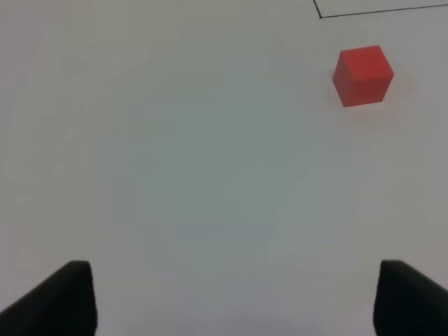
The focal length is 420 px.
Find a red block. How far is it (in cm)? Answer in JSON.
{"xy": [362, 76], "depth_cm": 39.0}
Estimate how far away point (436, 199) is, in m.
0.357
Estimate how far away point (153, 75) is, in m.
0.442
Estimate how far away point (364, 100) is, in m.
0.413
